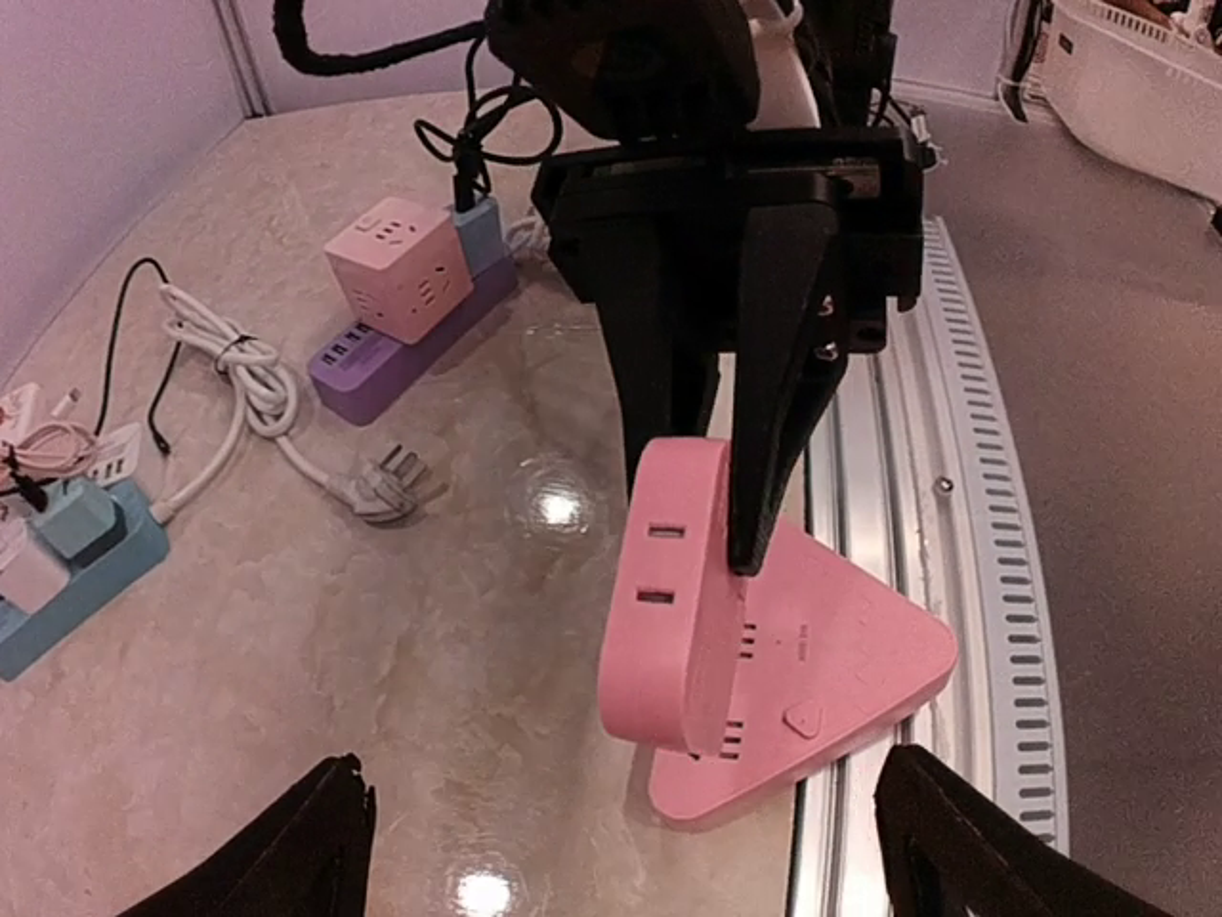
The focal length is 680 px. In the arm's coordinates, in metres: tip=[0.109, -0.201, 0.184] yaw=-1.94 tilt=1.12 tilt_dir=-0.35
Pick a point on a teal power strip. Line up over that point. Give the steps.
Teal power strip: pixel (65, 612)
Going straight down, the gripper lands at: (642, 865)
Error right in the picture ≈ -0.334 m
Error up in the picture ≈ 0.100 m
Picture right, in the arm's axes = (cos(yaw), sin(yaw)) = (cos(-1.94), sin(-1.94)) = (-0.361, -0.933)
Picture up, in the arm's axes = (-sin(yaw), cos(yaw)) = (0.933, -0.361)
Move = error right * picture right + error up * picture up = -0.334 * (-0.361, -0.933) + 0.100 * (0.933, -0.361) = (0.214, 0.276) m
Goal = tip + move = (0.109, -0.201) + (0.214, 0.276) = (0.323, 0.075) m
Length of the move = sqrt(0.214^2 + 0.276^2) = 0.349 m
Already lined up (within 0.02 m)? 0.349 >= 0.02, so no
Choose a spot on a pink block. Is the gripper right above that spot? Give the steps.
Pink block: pixel (673, 639)
Going straight down, the gripper lands at: (642, 865)
Error right in the picture ≈ 0.009 m
Error up in the picture ≈ 0.028 m
Picture right, in the arm's axes = (cos(yaw), sin(yaw)) = (cos(-1.94), sin(-1.94)) = (-0.361, -0.933)
Picture up, in the arm's axes = (-sin(yaw), cos(yaw)) = (0.933, -0.361)
Move = error right * picture right + error up * picture up = 0.009 * (-0.361, -0.933) + 0.028 * (0.933, -0.361) = (0.023, -0.019) m
Goal = tip + move = (0.109, -0.201) + (0.023, -0.019) = (0.132, -0.220) m
Length of the move = sqrt(0.023^2 + (-0.019)^2) = 0.030 m
Lined up (within 0.02 m)? 0.030 >= 0.02, so no
